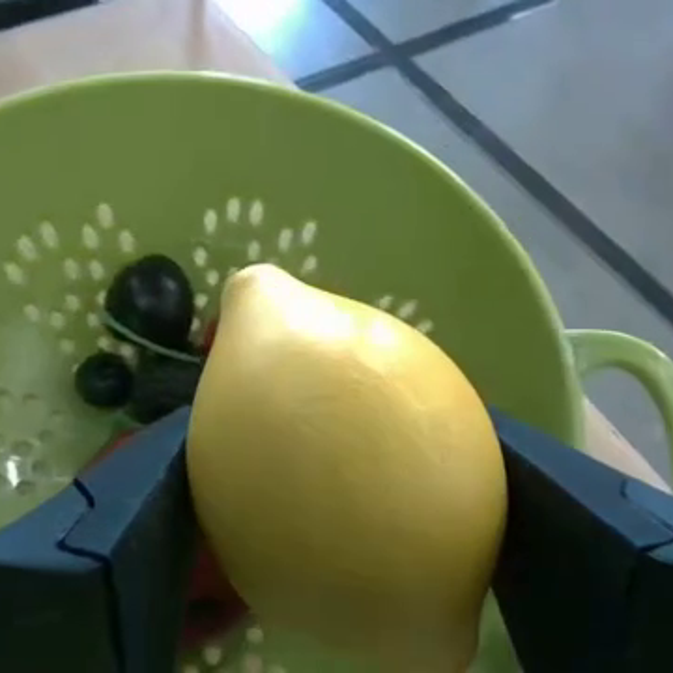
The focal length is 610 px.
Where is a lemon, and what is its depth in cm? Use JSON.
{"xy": [346, 458], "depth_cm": 7.6}
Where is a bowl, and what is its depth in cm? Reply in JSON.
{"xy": [477, 356], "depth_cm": 13.6}
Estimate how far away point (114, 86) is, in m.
0.143
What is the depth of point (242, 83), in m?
0.146
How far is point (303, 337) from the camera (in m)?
0.083
